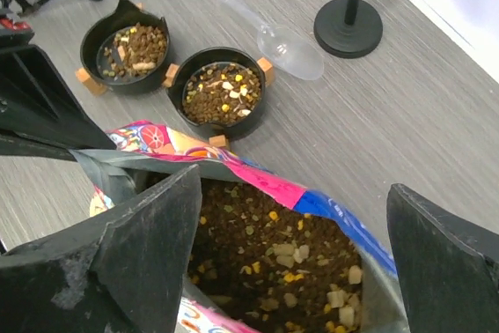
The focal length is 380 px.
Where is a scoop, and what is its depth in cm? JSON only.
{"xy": [287, 50], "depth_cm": 58.3}
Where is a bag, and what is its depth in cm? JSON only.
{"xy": [357, 324], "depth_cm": 35.0}
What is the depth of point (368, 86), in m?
0.583
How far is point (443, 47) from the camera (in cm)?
61.0
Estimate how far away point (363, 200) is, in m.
0.523
